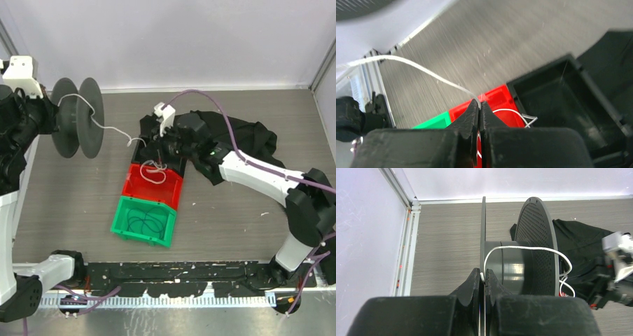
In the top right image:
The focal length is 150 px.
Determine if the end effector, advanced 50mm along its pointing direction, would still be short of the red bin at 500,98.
Yes.
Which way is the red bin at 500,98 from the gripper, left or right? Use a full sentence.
In the photo, the red bin at 500,98 is found to the right of the gripper.
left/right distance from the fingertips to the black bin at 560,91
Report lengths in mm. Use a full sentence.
The sideways correction needed to align the end effector with the black bin at 560,91 is 161mm to the right.
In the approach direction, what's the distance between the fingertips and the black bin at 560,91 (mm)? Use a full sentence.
The gripper's remaining advance to be level with the black bin at 560,91 is 106mm.
